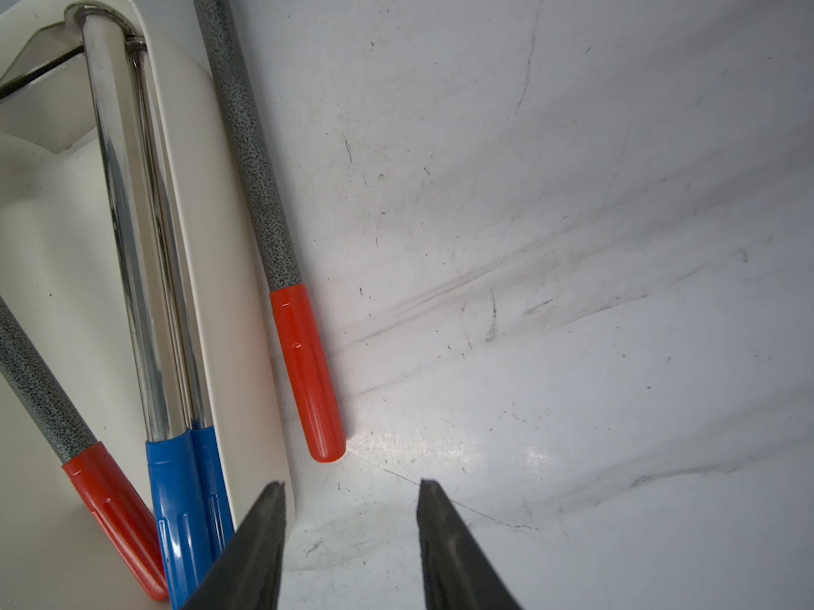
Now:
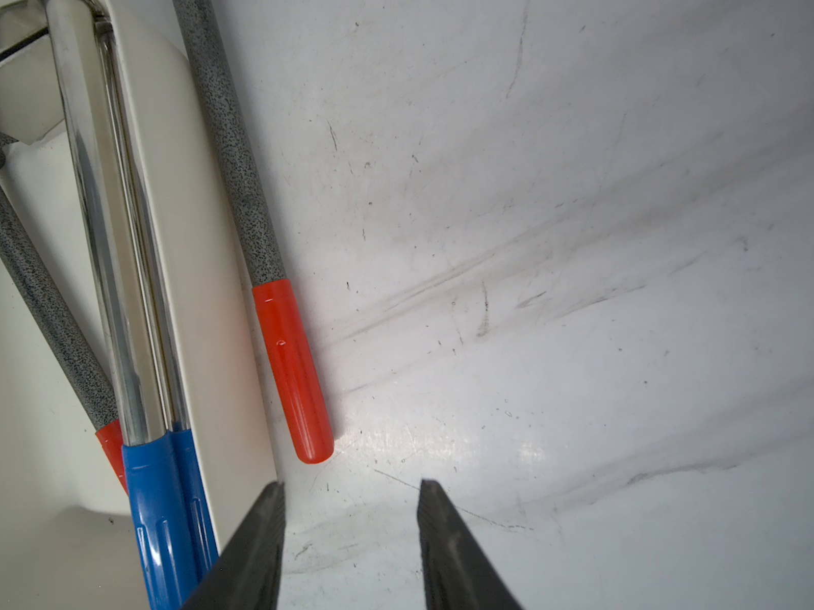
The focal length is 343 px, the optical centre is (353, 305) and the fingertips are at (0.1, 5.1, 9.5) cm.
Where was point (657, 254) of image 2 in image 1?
[659, 264]
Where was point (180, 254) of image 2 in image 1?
[203, 259]
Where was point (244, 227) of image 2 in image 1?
[263, 234]
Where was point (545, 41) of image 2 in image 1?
[553, 61]
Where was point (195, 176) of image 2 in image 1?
[218, 186]
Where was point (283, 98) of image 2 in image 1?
[301, 113]
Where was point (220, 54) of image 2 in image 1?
[243, 71]
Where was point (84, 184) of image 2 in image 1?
[113, 192]
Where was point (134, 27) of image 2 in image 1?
[163, 44]
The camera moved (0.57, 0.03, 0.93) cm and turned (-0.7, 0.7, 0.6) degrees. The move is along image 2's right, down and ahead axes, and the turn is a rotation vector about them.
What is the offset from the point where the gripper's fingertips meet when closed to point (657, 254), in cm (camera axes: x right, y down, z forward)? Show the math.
Match in image 1: (659, 264)
Lens distortion: small
Without the rotation = (659, 264) rotated by (0.7, -0.7, -0.6) degrees = (652, 257)
Shift in x = 652 − 657 = -5 px, too small to triangulate
Depth by eye ≈ 17.4 cm
Right of the camera ≈ 15.5 cm
Down from the camera ≈ -2.4 cm
From the fingertips = (right, down, depth) − fingertips = (15.5, -2.4, 17.4) − (0.1, 5.1, 9.5) = (15.4, -7.5, 7.9) cm
Between the fingers? no
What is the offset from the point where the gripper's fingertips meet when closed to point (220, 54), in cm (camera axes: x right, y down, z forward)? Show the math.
Match in image 1: (243, 71)
Lens distortion: small
Without the rotation = (243, 71) rotated by (0.7, -0.7, -0.6) degrees = (235, 65)
Shift in x = 235 − 220 = 15 px
Pixels from centre = 235 − 353 = -118 px
Depth = (focal length × move right − pixels from centre × move ahead) / shift = (343 × 0.57 − (-118) × 0.93) / 15 = (195.51 − (-109.74)) / 15 = 305.25 / 15 = 20.4 cm
Right of the camera ≈ -7.9 cm
Down from the camera ≈ -14.0 cm
From the fingertips = (right, down, depth) − fingertips = (-7.9, -14.0, 20.4) − (0.1, 5.1, 9.5) = (-8.0, -19.1, 10.9) cm
Between the fingers? no
